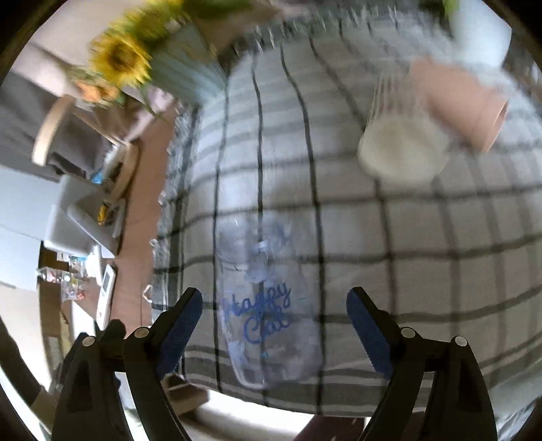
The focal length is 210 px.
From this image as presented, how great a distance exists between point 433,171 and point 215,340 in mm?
269

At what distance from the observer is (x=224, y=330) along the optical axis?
0.661ft

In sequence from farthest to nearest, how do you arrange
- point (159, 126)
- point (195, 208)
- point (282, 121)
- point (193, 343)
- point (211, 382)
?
point (159, 126), point (195, 208), point (282, 121), point (193, 343), point (211, 382)

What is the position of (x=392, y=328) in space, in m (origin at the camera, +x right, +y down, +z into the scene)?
(0.047, 0.037, 0.066)

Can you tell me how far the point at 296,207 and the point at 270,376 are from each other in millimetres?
168

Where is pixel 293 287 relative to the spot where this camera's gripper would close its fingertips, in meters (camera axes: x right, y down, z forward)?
(0.016, 0.013, 0.052)

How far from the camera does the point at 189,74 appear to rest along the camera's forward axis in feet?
0.852

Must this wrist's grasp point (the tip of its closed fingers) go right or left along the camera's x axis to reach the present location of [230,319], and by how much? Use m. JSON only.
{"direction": "left", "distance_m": 0.046}

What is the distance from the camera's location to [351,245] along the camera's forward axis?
6.61 inches

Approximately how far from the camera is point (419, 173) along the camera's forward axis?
0.140 metres

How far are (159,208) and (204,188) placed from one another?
0.119 meters

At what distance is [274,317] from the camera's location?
18.2 centimetres

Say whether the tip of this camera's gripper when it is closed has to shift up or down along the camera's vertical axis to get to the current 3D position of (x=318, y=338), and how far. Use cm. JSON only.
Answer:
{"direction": "down", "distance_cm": 5.4}

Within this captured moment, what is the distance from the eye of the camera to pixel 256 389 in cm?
16.9

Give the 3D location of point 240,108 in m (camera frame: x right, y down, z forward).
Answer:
(-0.052, -0.193, 0.281)

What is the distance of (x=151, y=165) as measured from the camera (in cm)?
37.8

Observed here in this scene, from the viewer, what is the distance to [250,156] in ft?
0.791

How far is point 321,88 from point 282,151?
0.113 m

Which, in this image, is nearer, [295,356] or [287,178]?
[295,356]

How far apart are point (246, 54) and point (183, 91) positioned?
0.179 meters

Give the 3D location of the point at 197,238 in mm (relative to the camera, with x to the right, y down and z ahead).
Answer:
(-94, 7, 248)

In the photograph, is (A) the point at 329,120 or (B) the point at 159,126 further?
(B) the point at 159,126

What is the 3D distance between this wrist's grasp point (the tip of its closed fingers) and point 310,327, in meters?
0.066

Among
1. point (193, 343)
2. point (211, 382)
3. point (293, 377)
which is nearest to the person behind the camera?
point (293, 377)

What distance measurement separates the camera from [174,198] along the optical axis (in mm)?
289

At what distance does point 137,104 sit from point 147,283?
0.553 meters
